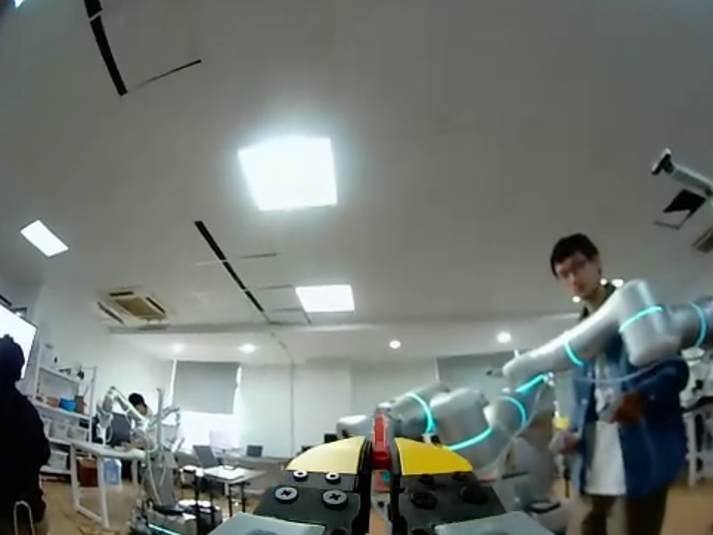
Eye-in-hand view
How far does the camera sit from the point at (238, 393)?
16.6ft

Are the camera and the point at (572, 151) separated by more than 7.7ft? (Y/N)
N

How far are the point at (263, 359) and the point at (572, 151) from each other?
17.4ft

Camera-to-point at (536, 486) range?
5.5ft

